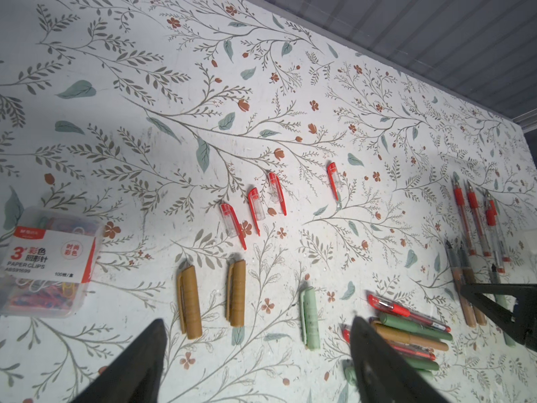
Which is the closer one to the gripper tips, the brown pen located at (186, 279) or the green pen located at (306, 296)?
brown pen

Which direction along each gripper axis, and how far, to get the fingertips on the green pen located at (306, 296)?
5.6 cm right, 11.0 cm down and 11.5 cm forward

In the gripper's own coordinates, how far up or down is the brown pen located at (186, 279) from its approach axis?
6.4 cm down

